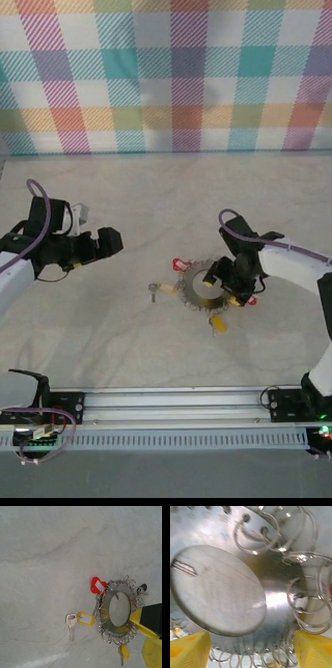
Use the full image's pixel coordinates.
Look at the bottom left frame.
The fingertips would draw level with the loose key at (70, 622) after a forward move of 15.2 centimeters.
